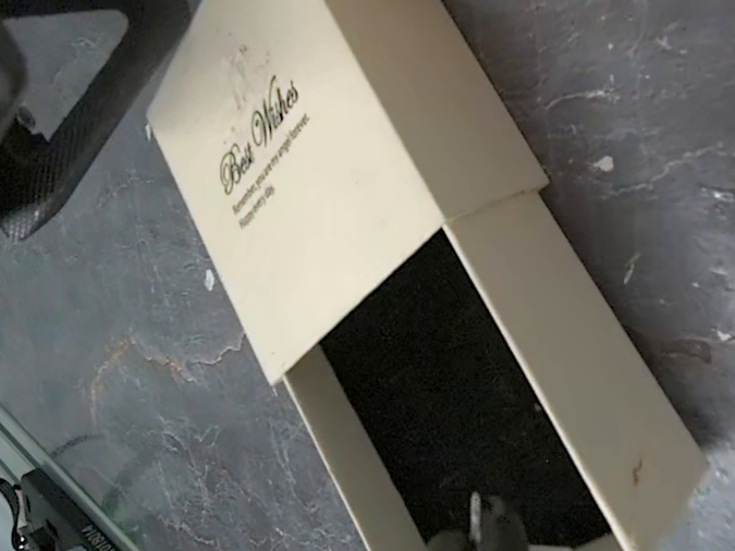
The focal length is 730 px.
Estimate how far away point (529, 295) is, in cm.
14.1
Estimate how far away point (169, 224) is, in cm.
28.2
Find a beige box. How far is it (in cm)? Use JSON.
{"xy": [350, 160], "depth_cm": 15.0}
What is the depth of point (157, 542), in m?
0.343
